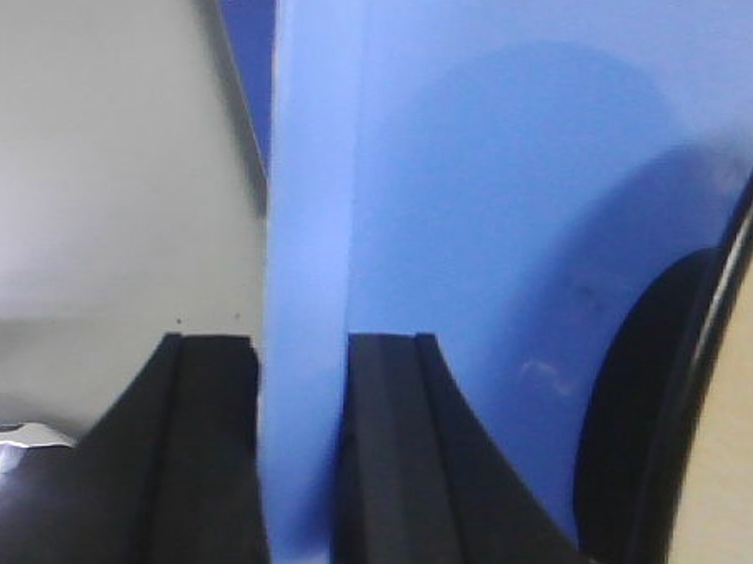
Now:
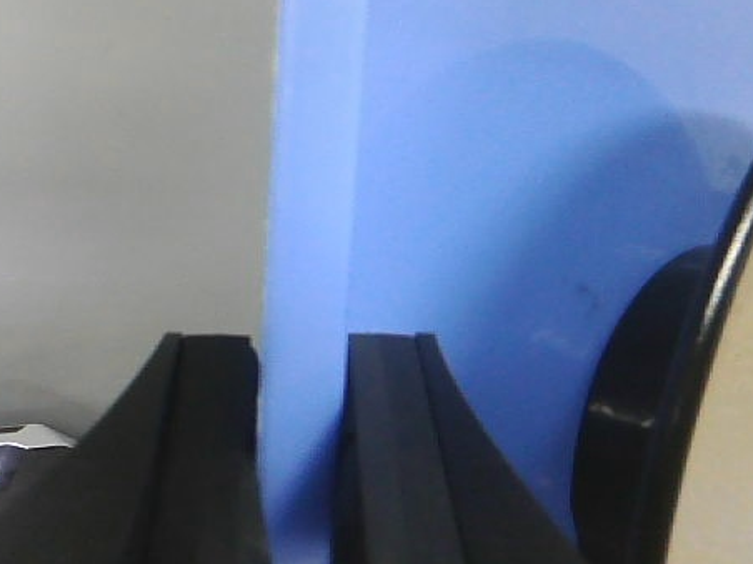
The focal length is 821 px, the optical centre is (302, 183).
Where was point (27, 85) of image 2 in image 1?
out of view
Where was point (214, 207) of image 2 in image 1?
[6, 14]
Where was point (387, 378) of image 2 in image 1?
on the gripper
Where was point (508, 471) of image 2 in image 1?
on the gripper
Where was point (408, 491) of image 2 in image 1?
on the gripper
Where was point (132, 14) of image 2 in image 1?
out of view
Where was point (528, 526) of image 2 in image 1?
on the gripper
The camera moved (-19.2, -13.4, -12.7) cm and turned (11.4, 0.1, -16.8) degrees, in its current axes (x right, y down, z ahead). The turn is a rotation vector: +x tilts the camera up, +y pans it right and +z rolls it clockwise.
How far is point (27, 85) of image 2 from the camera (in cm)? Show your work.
In image 1: out of view, so can't triangulate
Depth by eye ≈ 105.9 cm
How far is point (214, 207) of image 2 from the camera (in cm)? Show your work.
In image 1: (6, 14)
Lens distortion: small
Corrected for the turn = (6, 14) rotated by (-11.4, -0.1, 16.8) degrees = (50, 102)
Disparity in x = 50 - 214 = -164 px
Pixels from centre = 50 - 302 = -252 px
Depth = (focal length × move right - pixels from centre × move ahead) / disparity = (821 × (-19.2) - (-252) × (-12.7)) / (-164) = (-15763.2 - 3200.4) / (-164) = -18963.6 / (-164) = 115.6 cm
